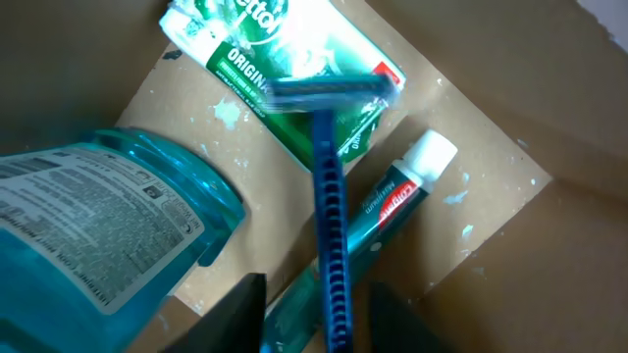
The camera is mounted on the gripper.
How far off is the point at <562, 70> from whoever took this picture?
7.7 cm
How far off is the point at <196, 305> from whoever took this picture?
18.3 cm
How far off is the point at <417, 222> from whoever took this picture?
16.1 cm
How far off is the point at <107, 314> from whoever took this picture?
7.2 cm
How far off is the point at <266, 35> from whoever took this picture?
12.4 cm
